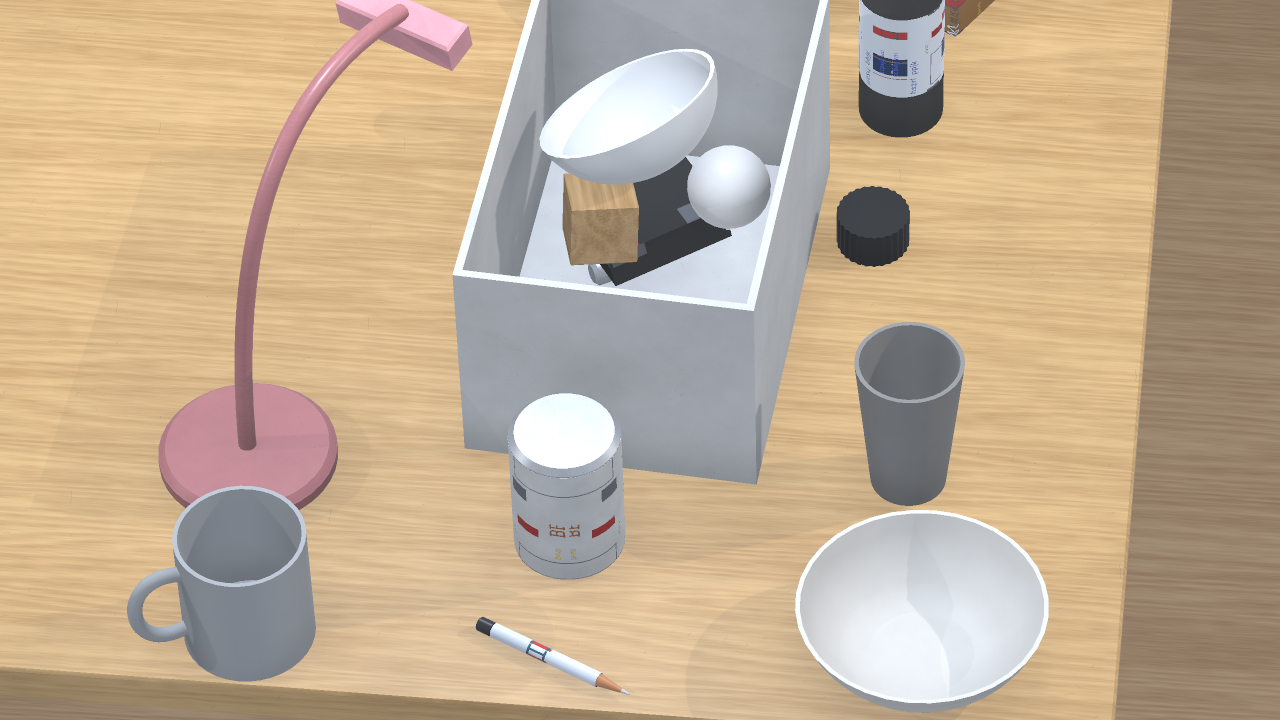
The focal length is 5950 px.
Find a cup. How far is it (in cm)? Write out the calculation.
Location: (909, 408)
Opposite edges: (887, 500), (916, 322)
Apparent size = √((916 - 887)² + (500 - 322)²) = 180 px
True size ≈ 12.5 cm
Depth = focal length × true size / apparent size = 5950 × 12.5 / 180 = 413.2 cm
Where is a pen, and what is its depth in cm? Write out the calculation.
Location: (546, 655)
Opposite edges: (477, 622), (629, 694)
Apparent size = √((629 - 477)² + (694 - 622)²) = 168 px
True size ≈ 11.6 cm
Depth = focal length × true size / apparent size = 5950 × 11.6 / 168 = 410.8 cm
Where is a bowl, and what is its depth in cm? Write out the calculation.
Location: (634, 118)
Opposite edges: (555, 162), (716, 82)
Apparent size = √((716 - 555)² + (162 - 82)²) = 180 px
True size ≈ 12.1 cm
Depth = focal length × true size / apparent size = 5950 × 12.1 / 180 = 400.0 cm
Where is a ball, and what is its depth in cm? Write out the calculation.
Location: (729, 187)
Opposite edges: (710, 150), (747, 223)
Apparent size = √((747 - 710)² + (223 - 150)²) = 82 px
True size ≈ 5.5 cm
Depth = focal length × true size / apparent size = 5950 × 5.5 / 82 = 399.1 cm
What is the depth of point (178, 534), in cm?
384.8
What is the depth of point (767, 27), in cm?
408.6
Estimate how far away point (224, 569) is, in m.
3.921
